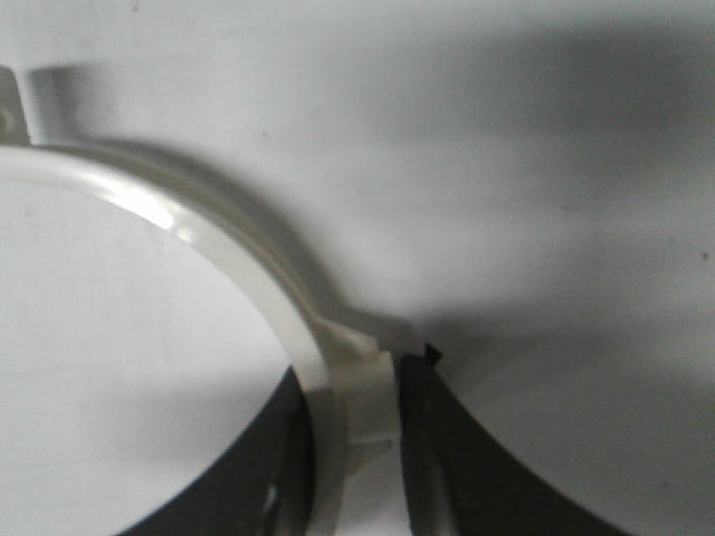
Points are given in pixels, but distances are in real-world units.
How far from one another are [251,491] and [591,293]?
0.087 meters

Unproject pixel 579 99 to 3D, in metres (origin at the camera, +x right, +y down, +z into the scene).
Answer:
(0.047, -0.032, 0.115)

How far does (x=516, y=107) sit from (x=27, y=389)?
13.1cm

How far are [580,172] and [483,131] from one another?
23 millimetres

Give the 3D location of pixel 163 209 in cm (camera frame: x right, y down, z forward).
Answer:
(-3.2, -0.8, 9.2)

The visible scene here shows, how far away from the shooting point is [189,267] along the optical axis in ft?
0.414

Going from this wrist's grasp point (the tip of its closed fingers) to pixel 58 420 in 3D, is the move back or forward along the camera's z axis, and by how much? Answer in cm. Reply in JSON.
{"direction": "forward", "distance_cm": 2.0}

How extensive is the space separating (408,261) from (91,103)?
0.077 m

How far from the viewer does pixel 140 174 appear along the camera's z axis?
0.093 meters

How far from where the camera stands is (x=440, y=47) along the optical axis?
4.50 inches

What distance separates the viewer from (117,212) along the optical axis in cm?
12.4

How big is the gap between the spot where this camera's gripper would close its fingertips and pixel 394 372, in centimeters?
0.9

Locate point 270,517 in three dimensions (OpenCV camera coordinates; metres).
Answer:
(-0.010, 0.032, 0.067)

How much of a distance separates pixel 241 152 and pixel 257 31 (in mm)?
25

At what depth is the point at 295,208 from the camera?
0.400ft

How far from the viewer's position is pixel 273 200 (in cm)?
12.2

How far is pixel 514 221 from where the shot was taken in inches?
4.74

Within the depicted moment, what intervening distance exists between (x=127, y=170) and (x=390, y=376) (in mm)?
58

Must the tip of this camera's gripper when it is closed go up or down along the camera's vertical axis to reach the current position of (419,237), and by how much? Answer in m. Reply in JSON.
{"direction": "up", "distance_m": 0.036}

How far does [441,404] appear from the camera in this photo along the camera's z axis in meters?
0.093

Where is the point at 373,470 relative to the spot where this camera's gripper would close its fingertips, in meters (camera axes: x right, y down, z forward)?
(0.002, 0.020, 0.017)

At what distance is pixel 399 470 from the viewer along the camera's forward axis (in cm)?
9.3
